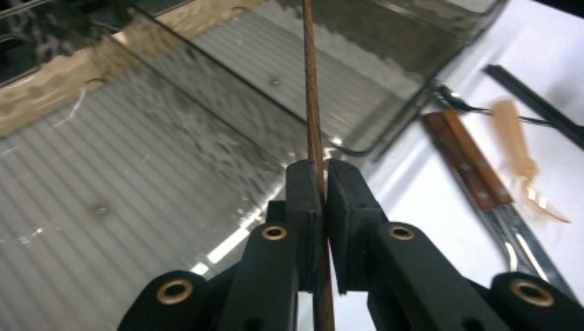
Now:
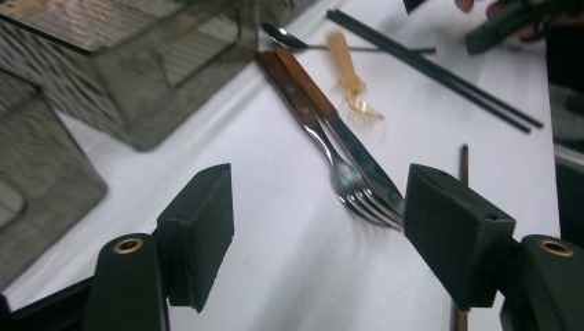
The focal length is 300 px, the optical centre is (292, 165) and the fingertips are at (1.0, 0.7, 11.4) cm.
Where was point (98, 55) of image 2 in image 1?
[362, 156]
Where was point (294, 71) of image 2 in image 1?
[466, 144]
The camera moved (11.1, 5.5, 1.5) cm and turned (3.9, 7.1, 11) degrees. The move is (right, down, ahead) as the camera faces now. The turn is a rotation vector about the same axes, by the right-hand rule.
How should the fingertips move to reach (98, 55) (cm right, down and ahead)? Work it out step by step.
Match in image 1: (362, 156)
Lens distortion: small
With the camera's turn undone = (362, 156) rotated by (-3.9, -7.1, -11) degrees = (323, 167)
Shift in x = 323 − 98 = 225 px
Pixels from centre = 323 − 292 = 31 px
Depth = (focal length × move right − pixels from centre × move ahead) ÷ shift = (300 × 11.1 − 31 × 1.5) ÷ 225 = (3330 − 46.5) ÷ 225 = 3283.5 ÷ 225 = 14.6 cm
Right of the camera = (x − centre x) × depth ÷ focal length = (98 − 292) × 14.6 ÷ 300 = -9.4 cm
Down from the camera = (y − centre y) × depth ÷ focal length = (55 − 165) × 14.6 ÷ 300 = -5.4 cm
Offset = (right, down, depth) − fingertips = (-9.4, -5.4, 14.6) − (1.0, 0.7, 11.4) = (-10.4, -6.1, 3.2) cm
Between the fingers? no
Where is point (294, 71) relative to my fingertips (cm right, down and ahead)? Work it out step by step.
Match in image 1: (466, 144)
Lens distortion: small
With the camera's turn undone = (466, 144) rotated by (-3.9, -7.1, -11) degrees = (414, 138)
Shift in x = 414 − 294 = 120 px
Pixels from centre = 414 − 292 = 122 px
Depth = (focal length × move right − pixels from centre × move ahead) ÷ shift = (300 × 11.1 − 122 × 1.5) ÷ 120 = (3330 − 183) ÷ 120 = 3147 ÷ 120 = 26.2 cm
Right of the camera = (x − centre x) × depth ÷ focal length = (294 − 292) × 26.2 ÷ 300 = 0.2 cm
Down from the camera = (y − centre y) × depth ÷ focal length = (71 − 165) × 26.2 ÷ 300 = -8.2 cm
Offset = (right, down, depth) − fingertips = (0.2, -8.2, 26.2) − (1.0, 0.7, 11.4) = (-0.8, -8.9, 14.8) cm
Between the fingers? no
